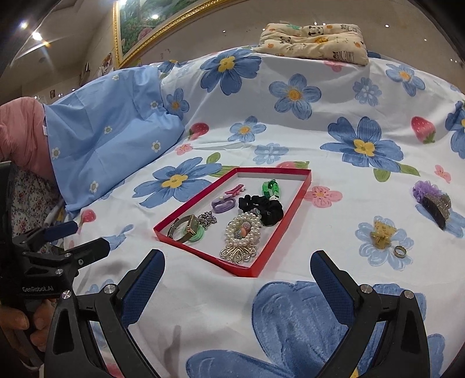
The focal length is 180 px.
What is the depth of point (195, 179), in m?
0.502
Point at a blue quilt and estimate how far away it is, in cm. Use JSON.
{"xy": [110, 128], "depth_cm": 66.6}
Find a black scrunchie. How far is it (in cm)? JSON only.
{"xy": [272, 213], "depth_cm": 29.5}
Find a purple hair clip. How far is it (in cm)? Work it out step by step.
Location: (221, 203)
Edges: (212, 208), (235, 198)
Size in pixels = √((235 - 212)² + (208 - 198)²) = 25 px
Physical size ≈ 5.1 cm
Depth = focal length × physical size / size in pixels = 180 × 5.1 / 25 = 36.7 cm
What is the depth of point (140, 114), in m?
0.757
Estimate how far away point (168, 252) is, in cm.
22.6
